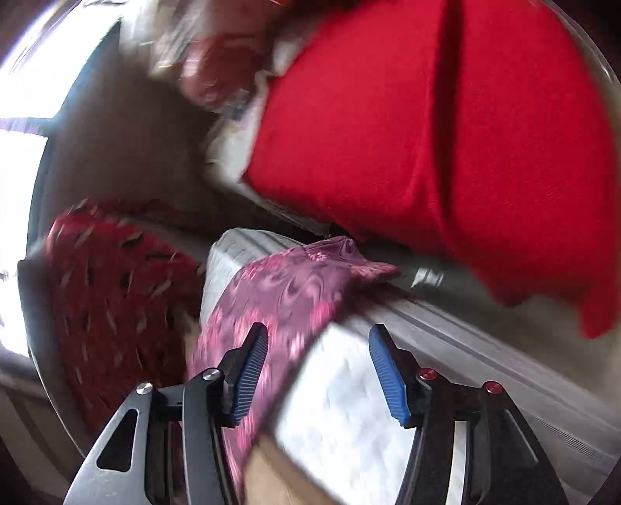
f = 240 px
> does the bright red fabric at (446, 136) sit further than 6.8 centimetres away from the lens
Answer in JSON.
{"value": true}
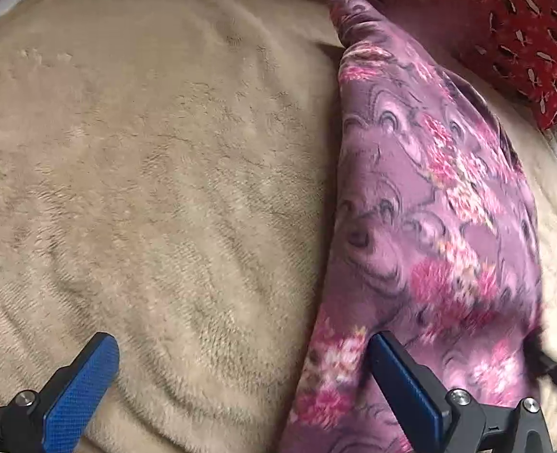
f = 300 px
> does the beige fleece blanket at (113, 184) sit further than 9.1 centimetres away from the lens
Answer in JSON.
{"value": true}
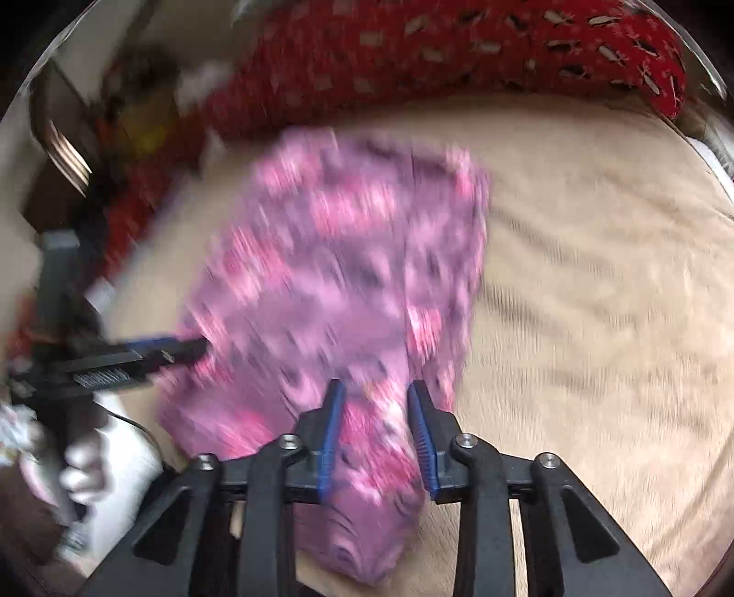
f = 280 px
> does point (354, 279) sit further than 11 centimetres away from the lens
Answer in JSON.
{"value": true}
